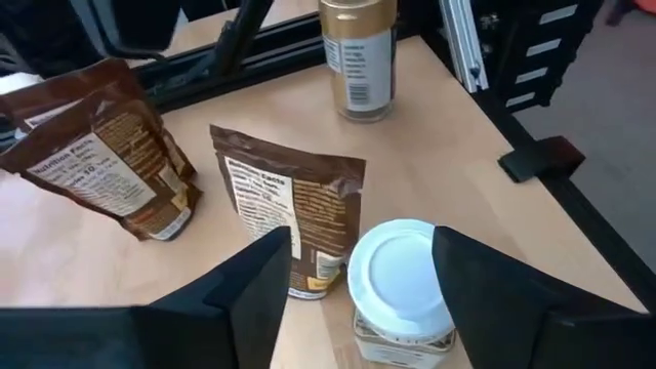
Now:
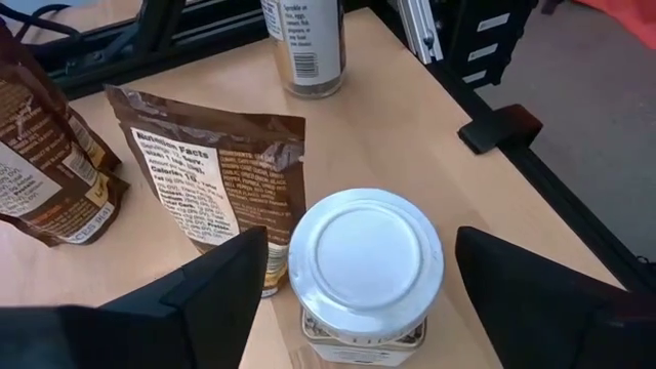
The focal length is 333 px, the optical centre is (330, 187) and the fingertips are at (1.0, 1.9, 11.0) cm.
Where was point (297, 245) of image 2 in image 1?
[356, 260]
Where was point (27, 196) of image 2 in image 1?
[132, 200]
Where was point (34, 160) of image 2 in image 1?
[139, 172]
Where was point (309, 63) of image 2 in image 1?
[362, 92]
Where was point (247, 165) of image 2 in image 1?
[314, 192]
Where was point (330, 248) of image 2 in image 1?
[381, 265]
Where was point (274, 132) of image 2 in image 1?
[339, 170]
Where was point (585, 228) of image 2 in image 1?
[619, 258]
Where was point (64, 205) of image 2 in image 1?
[156, 208]
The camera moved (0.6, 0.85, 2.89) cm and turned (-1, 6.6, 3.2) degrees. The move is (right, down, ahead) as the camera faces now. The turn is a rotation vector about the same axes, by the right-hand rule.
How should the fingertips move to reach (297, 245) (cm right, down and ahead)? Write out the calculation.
In image 1: (356, 260)
Lens distortion: small
Corrected for the turn = (356, 260) rotated by (1, -6.6, -3.2) degrees = (321, 253)
Disparity in x = 321 - 297 = 24 px
Pixels from centre = 321 - 330 = -9 px
Depth = (focal length · move right - pixels from centre · move ahead) / disparity = (333 · 0.6 - (-9) · 2.89) / 24 = (199.8 - (-26.01)) / 24 = 225.81 / 24 = 9.4 cm
Right of the camera = (x - centre x) · depth / focal length = (297 - 330) · 9.4 / 333 = -0.9 cm
Down from the camera = (y - centre y) · depth / focal length = (245 - 187) · 9.4 / 333 = 1.6 cm
Offset = (right, down, depth) - fingertips = (-0.9, 1.6, 9.4) - (1.0, 1.9, 11.0) = (-1.9, -0.3, -1.6) cm
Would the fingertips close on that exact spot? yes
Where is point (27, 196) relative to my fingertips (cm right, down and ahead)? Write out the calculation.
In image 1: (132, 200)
Lens distortion: small
Corrected for the turn = (132, 200) rotated by (1, -6.6, -3.2) degrees = (77, 208)
Disparity in x = 77 - 27 = 50 px
Pixels from centre = 77 - 330 = -253 px
Depth = (focal length · move right - pixels from centre · move ahead) / disparity = (333 · 0.6 - (-253) · 2.89) / 50 = (199.8 - (-731.17)) / 50 = 930.97 / 50 = 18.6 cm
Right of the camera ≈ -17.2 cm
Down from the camera ≈ 0.5 cm
Offset = (right, down, depth) - fingertips = (-17.2, 0.5, 18.6) - (1.0, 1.9, 11.0) = (-18.2, -1.4, 7.6) cm
Would the fingertips close on that exact spot? no
